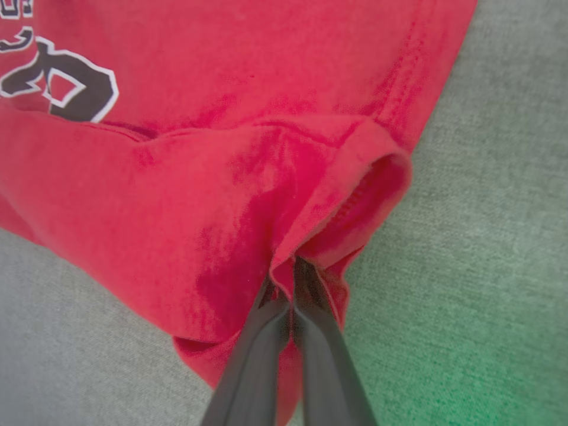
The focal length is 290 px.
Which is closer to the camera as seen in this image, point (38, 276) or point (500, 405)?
point (500, 405)

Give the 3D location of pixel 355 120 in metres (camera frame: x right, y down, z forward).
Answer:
(0.022, -0.029, 0.090)

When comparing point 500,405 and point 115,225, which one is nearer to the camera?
point 500,405

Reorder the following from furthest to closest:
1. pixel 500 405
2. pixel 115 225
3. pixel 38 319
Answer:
1. pixel 38 319
2. pixel 115 225
3. pixel 500 405

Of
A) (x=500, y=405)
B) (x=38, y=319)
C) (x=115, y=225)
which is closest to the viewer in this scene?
(x=500, y=405)

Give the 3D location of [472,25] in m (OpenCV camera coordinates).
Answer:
(0.062, -0.061, 0.092)

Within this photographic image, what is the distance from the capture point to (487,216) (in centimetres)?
8.4

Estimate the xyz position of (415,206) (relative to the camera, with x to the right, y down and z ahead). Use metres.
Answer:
(0.041, -0.002, 0.091)

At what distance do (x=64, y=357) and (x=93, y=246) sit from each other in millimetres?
67

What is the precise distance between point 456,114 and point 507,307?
59 mm

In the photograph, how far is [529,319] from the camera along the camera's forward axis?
0.077 m

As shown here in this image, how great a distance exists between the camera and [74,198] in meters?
0.123

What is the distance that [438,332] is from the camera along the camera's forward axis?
0.085 meters

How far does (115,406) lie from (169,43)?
0.159 m

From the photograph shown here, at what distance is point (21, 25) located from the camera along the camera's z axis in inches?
6.66

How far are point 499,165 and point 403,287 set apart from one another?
0.046 m

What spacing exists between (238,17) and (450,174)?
0.098m

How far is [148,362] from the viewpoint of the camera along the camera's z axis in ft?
0.390

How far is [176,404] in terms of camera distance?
0.113m

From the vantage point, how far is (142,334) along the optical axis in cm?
12.0

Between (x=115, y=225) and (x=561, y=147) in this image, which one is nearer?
(x=561, y=147)

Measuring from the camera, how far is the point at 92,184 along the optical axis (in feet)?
0.398

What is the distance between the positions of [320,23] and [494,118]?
0.066m
